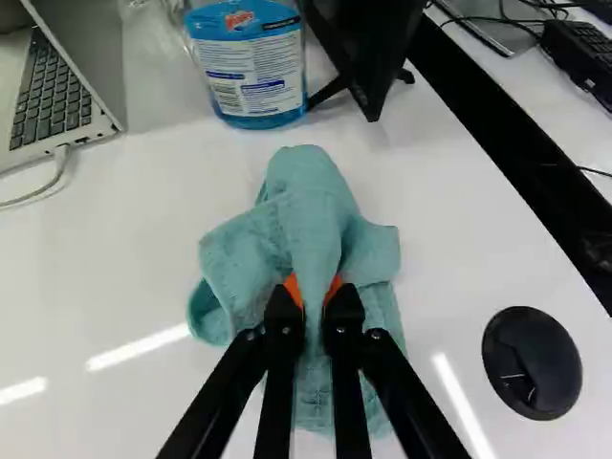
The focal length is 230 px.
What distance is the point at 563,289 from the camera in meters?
0.211

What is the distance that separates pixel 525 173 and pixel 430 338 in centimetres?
23.5

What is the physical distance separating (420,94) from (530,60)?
18.9 cm

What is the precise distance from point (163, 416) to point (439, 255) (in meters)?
0.270

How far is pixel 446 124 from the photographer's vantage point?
11.14 inches

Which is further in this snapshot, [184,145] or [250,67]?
[184,145]

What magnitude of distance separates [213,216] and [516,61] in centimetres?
46.8

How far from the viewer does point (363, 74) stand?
0.688 feet

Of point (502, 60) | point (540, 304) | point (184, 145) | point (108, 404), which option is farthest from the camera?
point (502, 60)

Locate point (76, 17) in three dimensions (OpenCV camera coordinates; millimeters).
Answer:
(-242, -224, 213)

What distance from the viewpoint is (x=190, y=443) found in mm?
78

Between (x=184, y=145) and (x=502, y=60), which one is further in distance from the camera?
(x=502, y=60)

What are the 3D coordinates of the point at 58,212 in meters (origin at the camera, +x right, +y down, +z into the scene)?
(-0.269, -0.027, 0.233)

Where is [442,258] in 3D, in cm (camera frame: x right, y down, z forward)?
(12.3, 2.0, 22.1)

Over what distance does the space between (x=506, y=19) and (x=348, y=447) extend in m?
0.568

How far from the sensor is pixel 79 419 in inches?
6.61

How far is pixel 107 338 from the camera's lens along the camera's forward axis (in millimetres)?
191

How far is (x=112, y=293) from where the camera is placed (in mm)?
205

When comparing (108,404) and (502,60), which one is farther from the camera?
(502,60)

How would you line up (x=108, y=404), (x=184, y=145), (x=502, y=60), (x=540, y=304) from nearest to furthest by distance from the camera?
(x=108, y=404) → (x=540, y=304) → (x=184, y=145) → (x=502, y=60)

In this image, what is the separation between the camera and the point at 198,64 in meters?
0.212

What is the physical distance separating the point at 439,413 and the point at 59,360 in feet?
0.920

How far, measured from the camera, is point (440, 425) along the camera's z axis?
0.083m
